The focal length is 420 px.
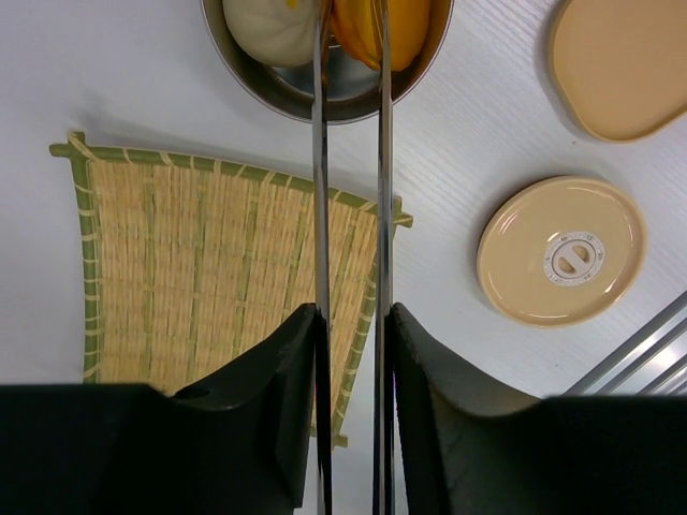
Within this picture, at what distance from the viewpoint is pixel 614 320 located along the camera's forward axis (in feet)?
1.09

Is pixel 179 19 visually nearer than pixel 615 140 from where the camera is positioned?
Yes

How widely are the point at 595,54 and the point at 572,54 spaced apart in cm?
1.4

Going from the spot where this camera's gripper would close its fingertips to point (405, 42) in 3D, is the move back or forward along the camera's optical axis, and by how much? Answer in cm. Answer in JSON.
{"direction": "forward", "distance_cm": 4.3}

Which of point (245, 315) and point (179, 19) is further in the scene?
point (245, 315)

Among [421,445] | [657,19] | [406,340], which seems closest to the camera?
[421,445]

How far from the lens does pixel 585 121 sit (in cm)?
26.5

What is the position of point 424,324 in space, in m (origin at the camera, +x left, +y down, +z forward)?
(-0.060, 0.052, 0.331)

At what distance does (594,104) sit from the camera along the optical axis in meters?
0.26

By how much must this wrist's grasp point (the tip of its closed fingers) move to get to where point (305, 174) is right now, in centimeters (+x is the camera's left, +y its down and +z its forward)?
(3.0, -7.5, 13.2)

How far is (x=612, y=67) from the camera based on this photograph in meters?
0.25

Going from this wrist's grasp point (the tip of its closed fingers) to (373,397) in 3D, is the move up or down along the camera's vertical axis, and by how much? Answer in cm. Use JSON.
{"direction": "down", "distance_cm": 10.0}

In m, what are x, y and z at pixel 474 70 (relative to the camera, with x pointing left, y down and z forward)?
(-0.078, -0.116, 0.257)

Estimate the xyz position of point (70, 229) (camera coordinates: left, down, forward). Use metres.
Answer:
(0.199, -0.021, 0.296)

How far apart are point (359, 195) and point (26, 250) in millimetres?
245

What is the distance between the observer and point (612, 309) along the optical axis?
328mm

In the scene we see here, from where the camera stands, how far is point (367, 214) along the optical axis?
0.28m

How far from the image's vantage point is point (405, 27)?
18.8 centimetres

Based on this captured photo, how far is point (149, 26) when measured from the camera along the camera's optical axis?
9.66 inches

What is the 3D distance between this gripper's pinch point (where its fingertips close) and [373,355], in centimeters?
19.9

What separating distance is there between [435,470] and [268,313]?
0.27m

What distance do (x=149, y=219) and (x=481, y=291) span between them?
24.6 cm

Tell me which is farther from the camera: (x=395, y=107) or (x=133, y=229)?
(x=133, y=229)

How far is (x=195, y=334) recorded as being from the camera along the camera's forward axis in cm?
32.7

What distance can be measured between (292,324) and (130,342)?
26.2cm

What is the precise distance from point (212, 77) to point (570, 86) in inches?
8.73

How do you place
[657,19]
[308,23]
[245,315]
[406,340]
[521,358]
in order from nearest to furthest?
[406,340] < [308,23] < [657,19] < [245,315] < [521,358]
